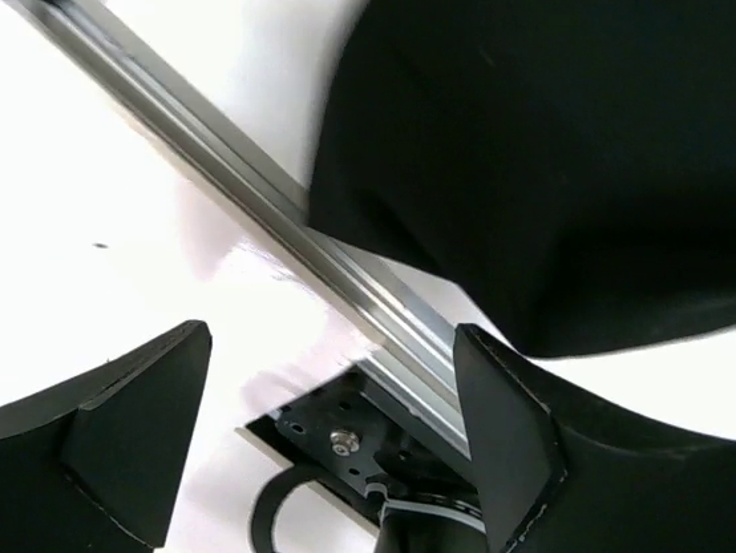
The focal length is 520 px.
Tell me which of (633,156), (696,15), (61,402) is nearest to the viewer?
(61,402)

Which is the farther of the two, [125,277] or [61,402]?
[125,277]

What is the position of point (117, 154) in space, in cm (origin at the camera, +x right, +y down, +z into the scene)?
(-9.6, -4.6, 19.4)

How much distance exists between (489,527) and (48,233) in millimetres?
226

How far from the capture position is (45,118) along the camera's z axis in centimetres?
19.3

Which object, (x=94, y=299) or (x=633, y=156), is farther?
(x=94, y=299)

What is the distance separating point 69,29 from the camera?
18.0 centimetres

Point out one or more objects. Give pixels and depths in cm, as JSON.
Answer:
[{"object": "trousers", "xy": [557, 150], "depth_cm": 14.8}]

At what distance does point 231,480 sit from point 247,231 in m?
0.209

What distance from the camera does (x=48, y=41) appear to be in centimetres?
17.3

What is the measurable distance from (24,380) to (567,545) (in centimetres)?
37.1

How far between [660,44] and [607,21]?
0.045 ft

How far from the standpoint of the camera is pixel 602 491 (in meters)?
0.062

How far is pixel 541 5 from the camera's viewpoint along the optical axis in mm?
128

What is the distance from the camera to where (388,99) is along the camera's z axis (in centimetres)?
15.5

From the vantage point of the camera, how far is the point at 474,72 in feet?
0.469

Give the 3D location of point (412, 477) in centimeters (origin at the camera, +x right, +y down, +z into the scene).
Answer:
(2.3, 10.3, 26.8)

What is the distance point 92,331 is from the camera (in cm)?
27.6
